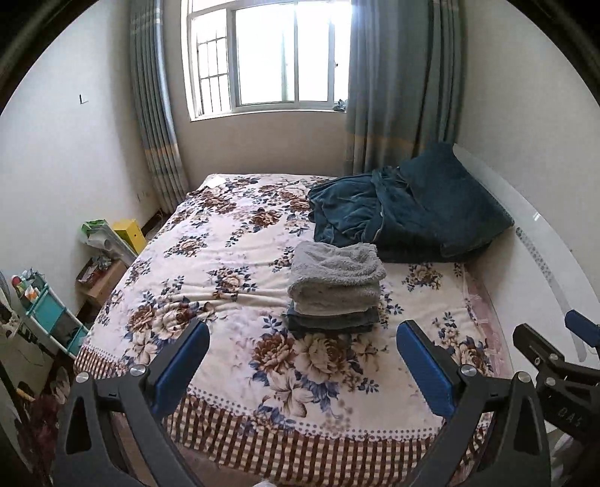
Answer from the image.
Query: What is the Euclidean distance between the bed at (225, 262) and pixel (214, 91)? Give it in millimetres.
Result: 1895 millimeters
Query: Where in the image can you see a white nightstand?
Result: no white nightstand in view
